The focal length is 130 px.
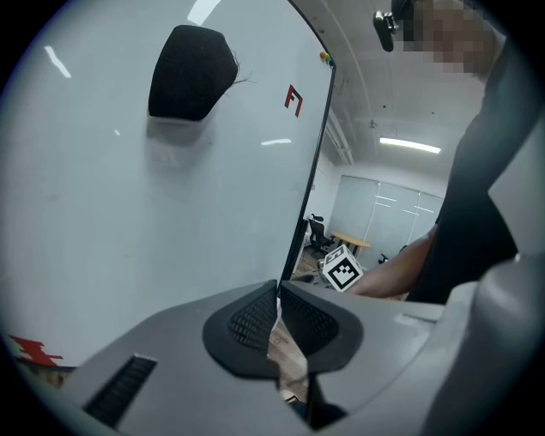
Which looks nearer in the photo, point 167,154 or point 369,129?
point 167,154

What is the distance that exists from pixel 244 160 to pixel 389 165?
4.049 meters

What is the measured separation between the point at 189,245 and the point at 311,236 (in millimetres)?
3332

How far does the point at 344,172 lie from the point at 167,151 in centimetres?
409.2

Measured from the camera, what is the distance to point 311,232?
3282 millimetres

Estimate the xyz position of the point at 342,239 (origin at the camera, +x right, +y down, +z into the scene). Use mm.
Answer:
(1650, 503, 2839)

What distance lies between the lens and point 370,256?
2811 millimetres

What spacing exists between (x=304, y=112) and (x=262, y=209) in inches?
9.63

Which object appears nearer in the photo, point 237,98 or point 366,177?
point 237,98

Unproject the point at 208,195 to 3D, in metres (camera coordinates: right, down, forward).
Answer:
(-0.084, -0.030, 0.161)

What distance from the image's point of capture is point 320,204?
3259 millimetres

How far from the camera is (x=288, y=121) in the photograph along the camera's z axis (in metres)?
0.220

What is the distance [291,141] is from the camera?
0.242 m

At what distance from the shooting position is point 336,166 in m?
3.467

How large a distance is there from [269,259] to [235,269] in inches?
3.80

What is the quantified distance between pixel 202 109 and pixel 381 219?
150.97 inches

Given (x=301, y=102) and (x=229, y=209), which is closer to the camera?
(x=229, y=209)

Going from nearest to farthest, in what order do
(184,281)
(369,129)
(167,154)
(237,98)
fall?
(167,154), (237,98), (184,281), (369,129)

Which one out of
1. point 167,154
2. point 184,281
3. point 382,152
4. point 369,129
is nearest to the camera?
point 167,154

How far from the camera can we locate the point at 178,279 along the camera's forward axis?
0.155 m

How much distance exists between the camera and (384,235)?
261.6 cm

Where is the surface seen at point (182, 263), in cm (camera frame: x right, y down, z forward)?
(-12.7, 6.5, 15.6)

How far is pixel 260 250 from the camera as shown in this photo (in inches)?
10.68
